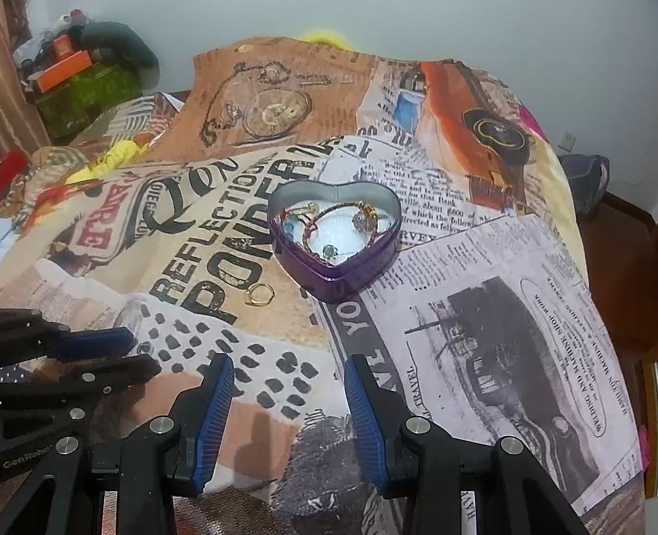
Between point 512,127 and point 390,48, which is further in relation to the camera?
point 390,48

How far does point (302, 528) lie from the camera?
104 mm

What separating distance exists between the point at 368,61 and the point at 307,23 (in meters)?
0.712

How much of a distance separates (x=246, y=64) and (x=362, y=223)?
539 millimetres

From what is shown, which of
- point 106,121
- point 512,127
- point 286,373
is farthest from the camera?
point 106,121

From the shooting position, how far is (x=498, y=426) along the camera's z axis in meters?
0.152

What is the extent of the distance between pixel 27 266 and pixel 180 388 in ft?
0.842

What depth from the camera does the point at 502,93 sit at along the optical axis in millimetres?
576

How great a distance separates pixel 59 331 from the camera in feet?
0.451

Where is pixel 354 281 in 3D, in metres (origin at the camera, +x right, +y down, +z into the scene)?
(0.017, 0.009, 0.213)

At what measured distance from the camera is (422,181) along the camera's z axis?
307 millimetres

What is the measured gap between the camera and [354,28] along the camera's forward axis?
1.100 m

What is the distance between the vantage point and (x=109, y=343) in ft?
0.512

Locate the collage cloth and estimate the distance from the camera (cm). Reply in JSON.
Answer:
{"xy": [479, 336], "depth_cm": 19.4}

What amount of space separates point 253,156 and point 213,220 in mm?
146

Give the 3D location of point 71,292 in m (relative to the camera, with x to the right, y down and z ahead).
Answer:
(-0.218, 0.019, 0.213)

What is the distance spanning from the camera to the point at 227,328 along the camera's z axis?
19.6cm

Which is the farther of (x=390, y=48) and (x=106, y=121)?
(x=390, y=48)
